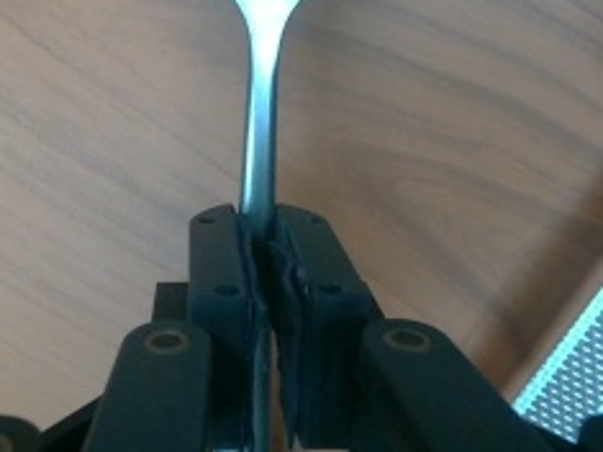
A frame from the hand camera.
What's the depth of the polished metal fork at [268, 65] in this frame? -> approximately 86 mm
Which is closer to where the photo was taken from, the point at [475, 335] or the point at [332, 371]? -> the point at [332, 371]
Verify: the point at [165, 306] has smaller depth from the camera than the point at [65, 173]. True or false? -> true
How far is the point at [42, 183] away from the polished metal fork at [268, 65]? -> approximately 72 mm
